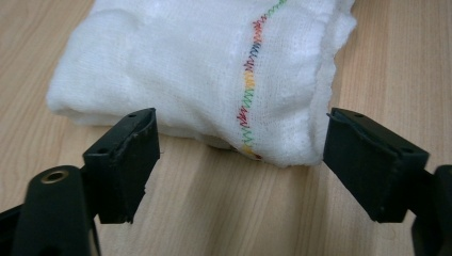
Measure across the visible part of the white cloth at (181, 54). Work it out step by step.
True span ≈ 14.2 cm
Opposite edges: (73, 32), (329, 86)
Span in the image = sqrt((329 - 73)^2 + (86 - 32)^2) = 262 px
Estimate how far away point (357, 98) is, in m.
0.127
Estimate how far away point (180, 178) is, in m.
0.121
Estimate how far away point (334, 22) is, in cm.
12.3
